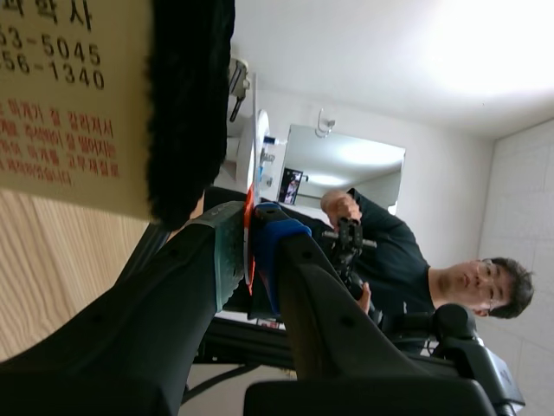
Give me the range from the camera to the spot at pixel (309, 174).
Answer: 3.07 m
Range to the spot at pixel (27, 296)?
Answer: 0.22 m
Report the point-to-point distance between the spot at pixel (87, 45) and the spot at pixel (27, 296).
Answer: 0.20 m
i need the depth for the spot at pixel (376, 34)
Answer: 1.56 m
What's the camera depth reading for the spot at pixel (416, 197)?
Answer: 2.43 m
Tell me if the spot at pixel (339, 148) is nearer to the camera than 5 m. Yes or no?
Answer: Yes
